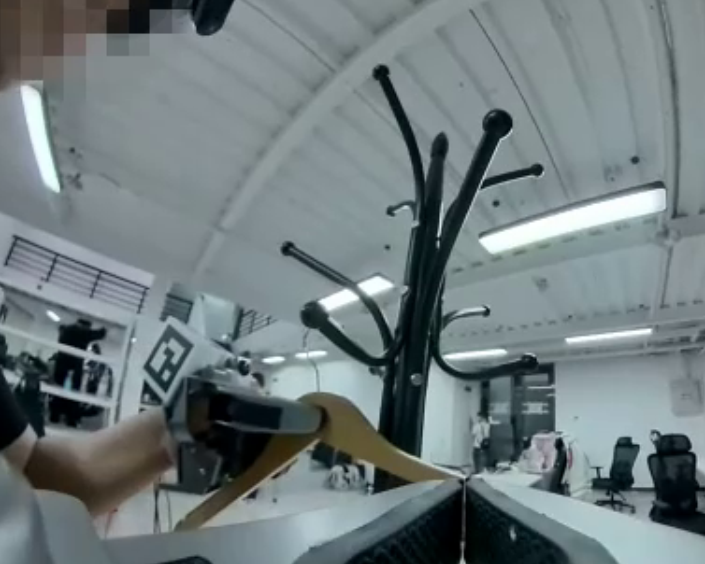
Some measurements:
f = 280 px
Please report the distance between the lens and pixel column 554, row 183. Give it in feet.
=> 5.3 ft
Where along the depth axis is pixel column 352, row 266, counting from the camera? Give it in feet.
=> 11.0 ft
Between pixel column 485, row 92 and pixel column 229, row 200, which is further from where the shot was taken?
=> Pixel column 229, row 200
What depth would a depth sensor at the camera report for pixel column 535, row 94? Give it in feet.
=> 3.9 ft
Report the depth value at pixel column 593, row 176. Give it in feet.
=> 4.6 ft
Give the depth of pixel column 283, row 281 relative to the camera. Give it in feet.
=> 13.5 ft
